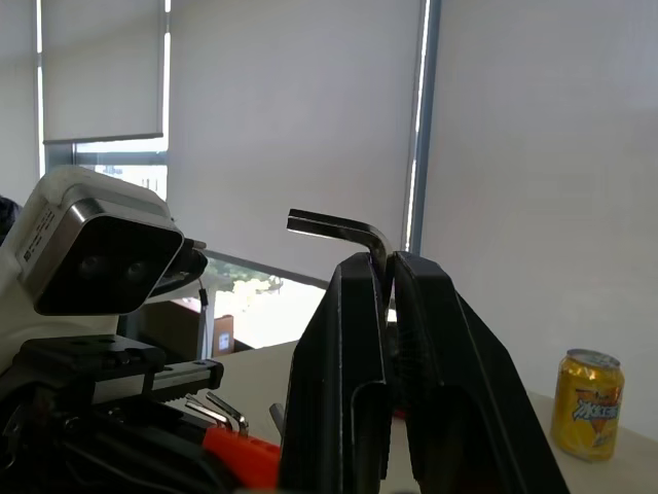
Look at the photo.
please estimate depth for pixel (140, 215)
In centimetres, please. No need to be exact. Around 13 centimetres.
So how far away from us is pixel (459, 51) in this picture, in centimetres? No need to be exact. Around 79 centimetres.
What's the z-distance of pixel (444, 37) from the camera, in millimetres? Around 805 millimetres.
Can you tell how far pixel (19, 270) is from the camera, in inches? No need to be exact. Around 5 inches.
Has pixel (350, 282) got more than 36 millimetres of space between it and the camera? Yes.
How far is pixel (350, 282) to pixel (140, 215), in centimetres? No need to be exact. Around 8 centimetres.
